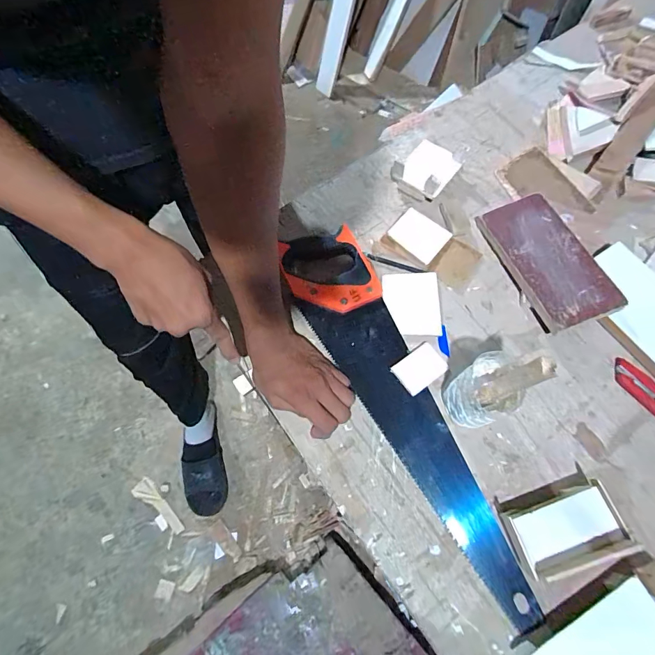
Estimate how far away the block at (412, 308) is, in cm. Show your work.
Opposite edges: (411, 273), (411, 336)
Physical size ≈ 8.4 cm
Apparent size = 336 − 273 = 63 px
Focal length ≈ 390 px
Distance = focal length × physical size ÷ apparent size = 390 × 8.4 ÷ 63 = 52.0 cm
